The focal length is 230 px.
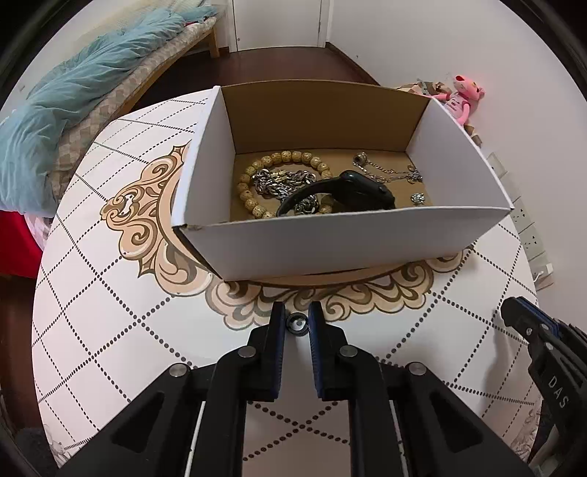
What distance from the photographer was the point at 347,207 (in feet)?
0.496

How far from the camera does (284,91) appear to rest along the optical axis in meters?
0.133

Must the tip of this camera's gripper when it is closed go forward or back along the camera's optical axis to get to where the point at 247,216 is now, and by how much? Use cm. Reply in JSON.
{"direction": "forward", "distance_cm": 2.0}

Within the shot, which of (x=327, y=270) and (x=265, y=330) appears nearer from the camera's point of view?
(x=265, y=330)

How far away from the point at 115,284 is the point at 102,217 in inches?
3.10

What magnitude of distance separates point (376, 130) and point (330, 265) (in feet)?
0.431

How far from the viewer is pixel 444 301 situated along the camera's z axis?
13.3 centimetres

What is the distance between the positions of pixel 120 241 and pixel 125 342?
0.270ft

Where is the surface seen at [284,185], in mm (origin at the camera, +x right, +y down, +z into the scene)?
(-8, -47, 162)

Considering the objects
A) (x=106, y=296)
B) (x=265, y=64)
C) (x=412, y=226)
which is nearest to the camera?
(x=412, y=226)

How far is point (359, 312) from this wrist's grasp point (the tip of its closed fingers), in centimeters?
4.0

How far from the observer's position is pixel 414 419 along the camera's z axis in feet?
0.146

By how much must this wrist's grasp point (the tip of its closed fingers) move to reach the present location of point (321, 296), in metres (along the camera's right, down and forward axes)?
(0.016, -0.006, 0.004)

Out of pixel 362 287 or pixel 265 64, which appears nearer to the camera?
pixel 362 287

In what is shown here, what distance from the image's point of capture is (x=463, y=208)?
8.2cm

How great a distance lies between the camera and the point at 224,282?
136 mm

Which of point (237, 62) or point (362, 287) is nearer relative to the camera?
point (362, 287)

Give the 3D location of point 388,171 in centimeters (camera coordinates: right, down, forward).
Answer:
(8.2, -6.8, 17.8)

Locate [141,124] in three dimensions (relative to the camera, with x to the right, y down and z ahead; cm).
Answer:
(-21.0, -17.0, 21.9)

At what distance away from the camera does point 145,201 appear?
16.2cm

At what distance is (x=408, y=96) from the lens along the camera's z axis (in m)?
0.134

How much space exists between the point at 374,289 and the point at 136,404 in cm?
13.8

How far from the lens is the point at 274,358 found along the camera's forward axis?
74 millimetres

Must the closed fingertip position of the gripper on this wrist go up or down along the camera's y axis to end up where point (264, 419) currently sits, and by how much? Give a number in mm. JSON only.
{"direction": "down", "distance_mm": 63}

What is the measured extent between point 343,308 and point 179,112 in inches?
11.56

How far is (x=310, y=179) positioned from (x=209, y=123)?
87mm

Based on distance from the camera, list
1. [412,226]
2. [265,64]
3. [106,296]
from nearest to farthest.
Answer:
[412,226] < [106,296] < [265,64]
